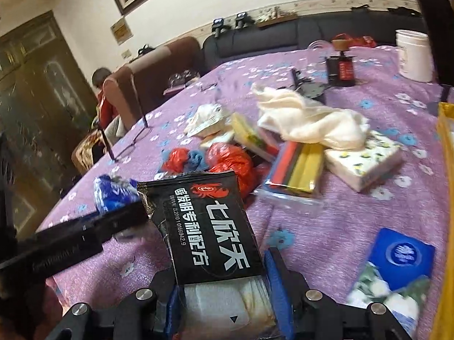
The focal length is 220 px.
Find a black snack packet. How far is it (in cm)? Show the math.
Pixel: (198, 212)
Opposite edges: (163, 239), (246, 214)
Size in pixels = sqrt((246 - 163)**2 + (239 - 214)**2) = 87 px
True size ~ 4.6 cm
Distance from the camera = focal length * true size / size in pixels = 220 * 4.6 / 87 = 11.6 cm
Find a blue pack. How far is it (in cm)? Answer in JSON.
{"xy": [395, 277], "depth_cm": 10.2}
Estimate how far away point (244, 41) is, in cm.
137.0
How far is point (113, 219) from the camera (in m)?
0.152
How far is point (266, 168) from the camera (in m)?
0.244
